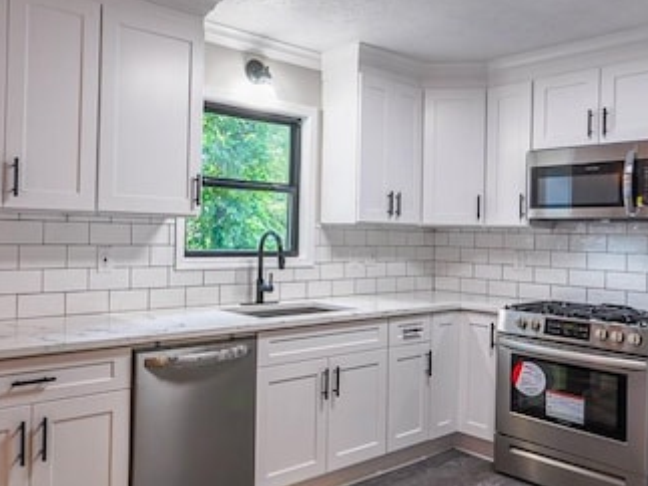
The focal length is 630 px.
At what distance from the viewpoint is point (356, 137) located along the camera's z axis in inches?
153

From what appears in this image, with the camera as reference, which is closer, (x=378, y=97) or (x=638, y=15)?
(x=638, y=15)

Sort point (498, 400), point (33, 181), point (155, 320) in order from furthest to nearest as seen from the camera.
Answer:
point (498, 400), point (155, 320), point (33, 181)

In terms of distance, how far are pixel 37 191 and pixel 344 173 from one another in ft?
6.45

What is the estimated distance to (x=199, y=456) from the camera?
2.68 metres

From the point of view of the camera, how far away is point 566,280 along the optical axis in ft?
13.9

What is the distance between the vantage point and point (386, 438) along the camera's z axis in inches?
142

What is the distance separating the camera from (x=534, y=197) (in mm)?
4017

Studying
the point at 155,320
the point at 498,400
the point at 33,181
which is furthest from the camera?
the point at 498,400

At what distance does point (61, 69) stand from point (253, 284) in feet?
5.44

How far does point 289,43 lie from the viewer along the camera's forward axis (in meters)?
3.76

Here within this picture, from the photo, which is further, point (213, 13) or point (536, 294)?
point (536, 294)

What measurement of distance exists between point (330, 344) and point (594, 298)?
6.00 feet

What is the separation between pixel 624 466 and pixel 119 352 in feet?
8.25

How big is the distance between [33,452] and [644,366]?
278 centimetres

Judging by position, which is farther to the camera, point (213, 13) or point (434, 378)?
point (434, 378)

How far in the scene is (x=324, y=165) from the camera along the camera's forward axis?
4.03m

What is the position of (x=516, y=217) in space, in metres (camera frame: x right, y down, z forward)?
(1.19, -0.16, 4.14)

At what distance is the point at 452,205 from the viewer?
169 inches

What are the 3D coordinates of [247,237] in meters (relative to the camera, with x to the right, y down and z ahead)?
(-0.47, -0.03, 3.78)

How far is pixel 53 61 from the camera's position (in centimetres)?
248

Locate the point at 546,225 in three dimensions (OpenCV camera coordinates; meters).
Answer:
(1.37, -0.11, 4.12)

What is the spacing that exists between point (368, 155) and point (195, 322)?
1.64 metres
